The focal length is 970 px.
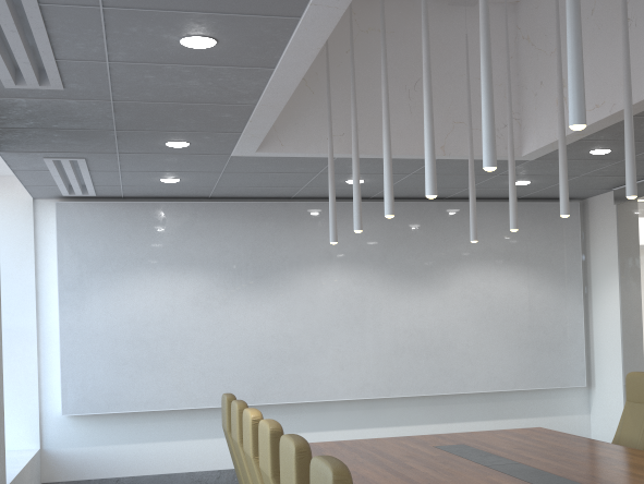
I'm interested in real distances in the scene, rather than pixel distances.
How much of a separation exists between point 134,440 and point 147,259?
7.07 ft

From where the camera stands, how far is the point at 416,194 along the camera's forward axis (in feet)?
39.6

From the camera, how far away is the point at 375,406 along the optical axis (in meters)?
12.2

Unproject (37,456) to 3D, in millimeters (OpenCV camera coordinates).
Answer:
(-3188, 2417, 11090)

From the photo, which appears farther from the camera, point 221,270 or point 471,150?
point 221,270

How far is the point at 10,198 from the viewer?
11602 millimetres

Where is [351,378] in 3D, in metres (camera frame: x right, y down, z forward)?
(0.36, 1.70, 11.95)

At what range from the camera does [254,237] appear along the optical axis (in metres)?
11.9

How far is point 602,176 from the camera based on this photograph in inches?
428

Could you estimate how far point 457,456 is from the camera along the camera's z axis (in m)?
6.96

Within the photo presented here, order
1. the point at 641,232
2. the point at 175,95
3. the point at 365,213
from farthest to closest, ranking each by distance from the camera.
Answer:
the point at 365,213
the point at 641,232
the point at 175,95

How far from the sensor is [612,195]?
12.1 m

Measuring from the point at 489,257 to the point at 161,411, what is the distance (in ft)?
14.9

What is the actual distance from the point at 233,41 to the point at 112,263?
21.0 feet

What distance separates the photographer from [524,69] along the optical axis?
935 cm

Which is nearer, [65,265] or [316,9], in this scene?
[316,9]

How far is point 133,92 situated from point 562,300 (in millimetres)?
7535

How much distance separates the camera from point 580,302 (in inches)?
496

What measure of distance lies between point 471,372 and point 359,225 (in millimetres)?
5156

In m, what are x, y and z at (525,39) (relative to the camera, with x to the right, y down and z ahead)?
(1.97, -1.95, 9.33)

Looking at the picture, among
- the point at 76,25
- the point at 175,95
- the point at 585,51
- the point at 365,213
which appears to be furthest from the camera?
the point at 365,213

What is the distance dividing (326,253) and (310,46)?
650 cm
